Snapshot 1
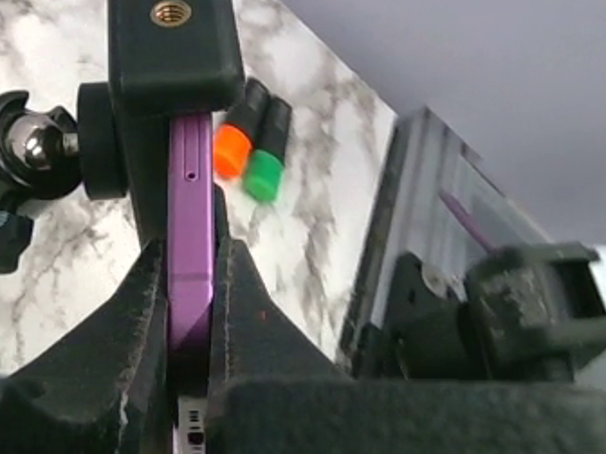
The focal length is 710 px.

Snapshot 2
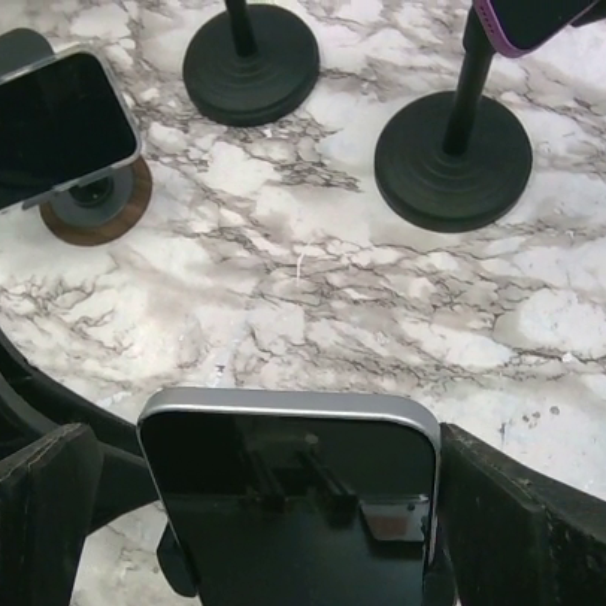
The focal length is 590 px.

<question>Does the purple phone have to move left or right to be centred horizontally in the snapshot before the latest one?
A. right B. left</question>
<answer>A</answer>
